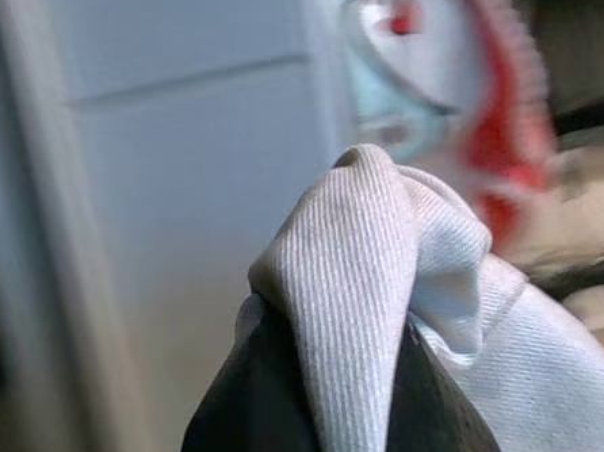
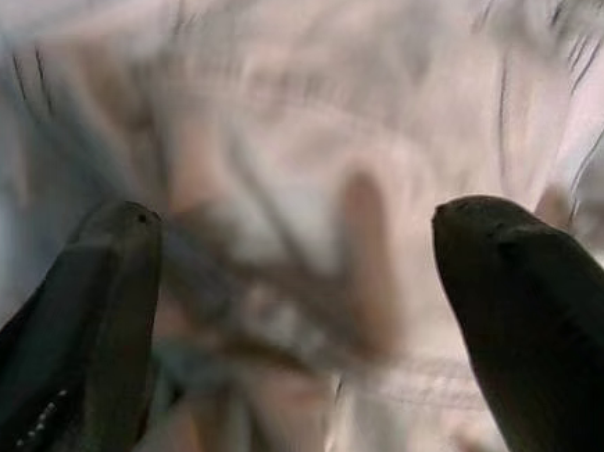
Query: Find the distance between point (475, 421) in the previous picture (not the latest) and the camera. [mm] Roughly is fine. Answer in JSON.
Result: {"answer_mm": 62}
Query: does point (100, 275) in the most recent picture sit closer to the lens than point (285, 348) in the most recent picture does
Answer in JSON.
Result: {"answer": true}
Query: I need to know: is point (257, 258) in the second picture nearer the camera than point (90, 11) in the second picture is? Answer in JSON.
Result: {"answer": true}
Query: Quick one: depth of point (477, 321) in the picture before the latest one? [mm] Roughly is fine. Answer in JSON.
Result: {"answer_mm": 97}
